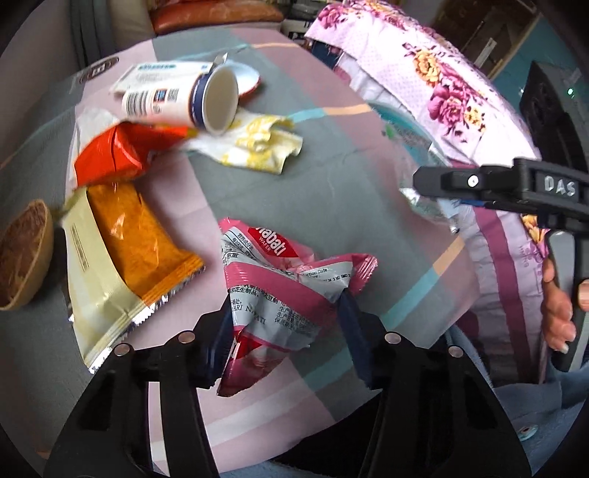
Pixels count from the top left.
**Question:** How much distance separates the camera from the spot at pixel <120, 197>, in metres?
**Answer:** 0.126 metres.

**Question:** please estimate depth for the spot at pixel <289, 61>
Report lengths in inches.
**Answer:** 10.5 inches.

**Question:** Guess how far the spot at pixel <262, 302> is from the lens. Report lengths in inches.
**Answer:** 3.9 inches.

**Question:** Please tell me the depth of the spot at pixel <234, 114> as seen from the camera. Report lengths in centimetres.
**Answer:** 18.0 centimetres.

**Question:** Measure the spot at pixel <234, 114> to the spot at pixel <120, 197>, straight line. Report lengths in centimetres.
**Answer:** 12.2 centimetres.

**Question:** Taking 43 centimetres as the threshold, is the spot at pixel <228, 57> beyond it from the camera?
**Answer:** No.

